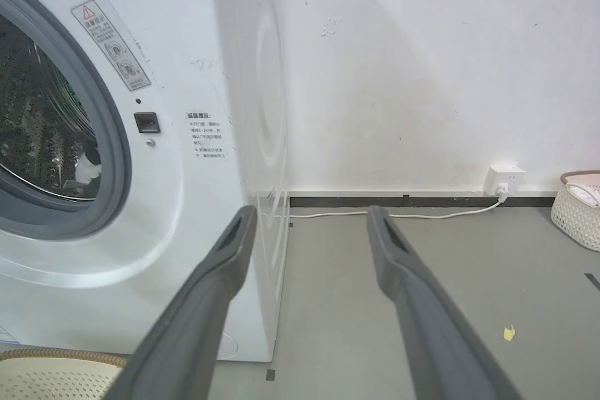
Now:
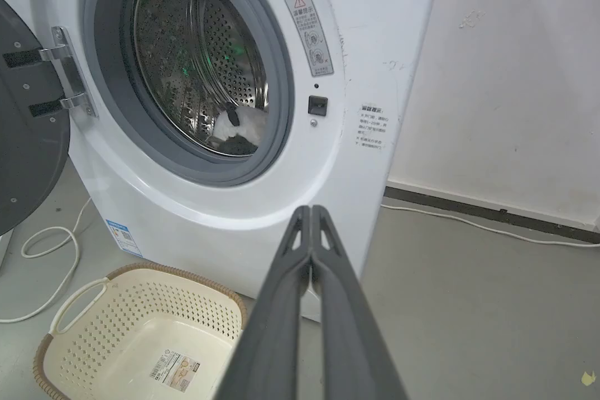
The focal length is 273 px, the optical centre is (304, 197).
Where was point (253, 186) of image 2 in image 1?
[113, 227]
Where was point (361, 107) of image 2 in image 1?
[187, 116]
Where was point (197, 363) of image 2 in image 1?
out of view
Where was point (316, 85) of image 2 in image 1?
[137, 100]
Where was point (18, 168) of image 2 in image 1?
out of view
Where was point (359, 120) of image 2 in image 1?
[190, 130]
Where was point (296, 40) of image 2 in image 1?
[98, 54]
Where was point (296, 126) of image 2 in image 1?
[134, 150]
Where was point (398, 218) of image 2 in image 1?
[314, 226]
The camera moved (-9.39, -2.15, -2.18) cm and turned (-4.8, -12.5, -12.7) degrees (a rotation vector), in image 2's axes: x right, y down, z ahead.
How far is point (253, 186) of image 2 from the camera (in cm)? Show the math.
In image 1: (113, 227)
Lens distortion: small
Without the rotation = (113, 227) rotated by (4.8, 12.5, 12.7) degrees = (191, 170)
Shift in x = 191 − 253 = -62 px
Pixels from centre = 191 − 304 = -113 px
Depth = (focal length × move right − pixels from centre × move ahead) ÷ shift = (273 × (-9.39) − (-113) × (-2.18)) ÷ (-62) = (-2563.47 − 246.34) ÷ (-62) = -2809.81 ÷ (-62) = 45.3 cm
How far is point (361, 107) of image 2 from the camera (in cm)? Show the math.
In image 1: (187, 116)
Lens distortion: small
Without the rotation = (187, 116) rotated by (4.8, 12.5, 12.7) degrees = (272, 79)
Shift in x = 272 − 361 = -89 px
Pixels from centre = 272 − 304 = -32 px
Depth = (focal length × move right − pixels from centre × move ahead) ÷ shift = (273 × (-9.39) − (-32) × (-2.18)) ÷ (-89) = (-2563.47 − 69.76) ÷ (-89) = -2633.23 ÷ (-89) = 29.6 cm
